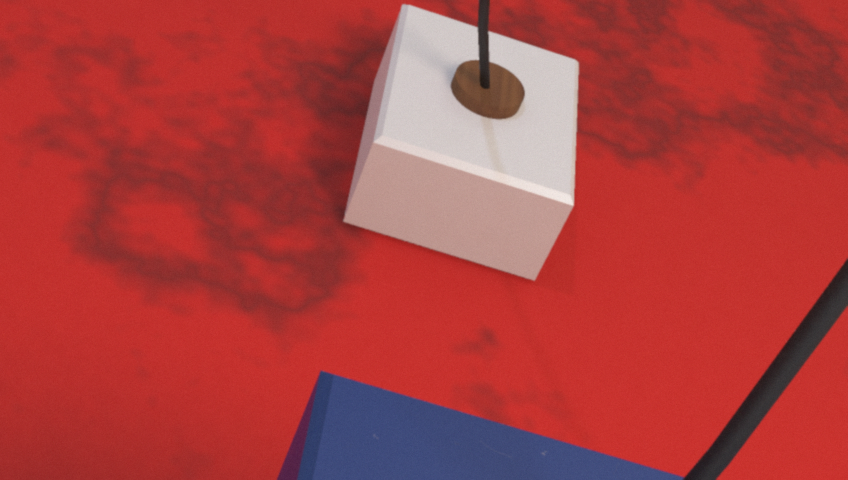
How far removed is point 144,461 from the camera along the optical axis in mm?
370

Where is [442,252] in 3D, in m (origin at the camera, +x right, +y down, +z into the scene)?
(0.006, 0.004, 0.463)

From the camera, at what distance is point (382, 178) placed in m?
0.444

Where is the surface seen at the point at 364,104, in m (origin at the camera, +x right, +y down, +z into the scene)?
(-0.021, -0.048, 0.507)

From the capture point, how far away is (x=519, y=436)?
23.0cm

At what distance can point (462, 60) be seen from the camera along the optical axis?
0.477 m

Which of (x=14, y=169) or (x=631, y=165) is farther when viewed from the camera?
(x=631, y=165)

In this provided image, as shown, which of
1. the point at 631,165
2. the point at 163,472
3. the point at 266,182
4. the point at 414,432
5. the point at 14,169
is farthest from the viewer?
the point at 631,165

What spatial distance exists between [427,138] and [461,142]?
0.037ft

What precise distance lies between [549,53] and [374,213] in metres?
0.093

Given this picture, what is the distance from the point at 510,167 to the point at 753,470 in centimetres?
11.9

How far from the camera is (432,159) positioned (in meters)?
0.437

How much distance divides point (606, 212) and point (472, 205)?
77 millimetres

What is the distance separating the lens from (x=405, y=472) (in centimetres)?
21.7

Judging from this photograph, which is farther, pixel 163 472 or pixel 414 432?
pixel 163 472

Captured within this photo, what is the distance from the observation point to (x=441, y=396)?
1.374 ft

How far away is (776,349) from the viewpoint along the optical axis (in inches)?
18.96

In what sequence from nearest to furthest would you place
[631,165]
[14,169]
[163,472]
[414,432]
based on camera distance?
[414,432], [163,472], [14,169], [631,165]

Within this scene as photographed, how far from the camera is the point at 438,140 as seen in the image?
44.2 cm

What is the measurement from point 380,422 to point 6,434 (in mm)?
173

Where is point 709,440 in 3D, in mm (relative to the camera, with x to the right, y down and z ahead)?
(88, 62, 440)

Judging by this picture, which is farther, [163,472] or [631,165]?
[631,165]
